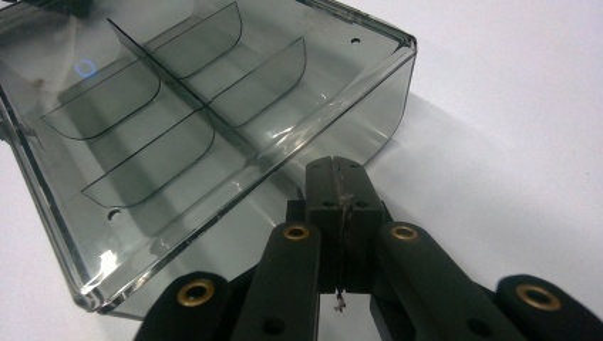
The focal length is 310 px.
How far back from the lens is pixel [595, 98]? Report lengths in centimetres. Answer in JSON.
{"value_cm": 14.0}
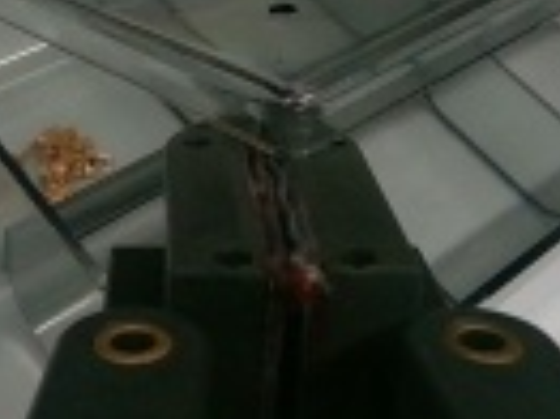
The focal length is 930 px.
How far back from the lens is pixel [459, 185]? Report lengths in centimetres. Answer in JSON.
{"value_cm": 22.8}
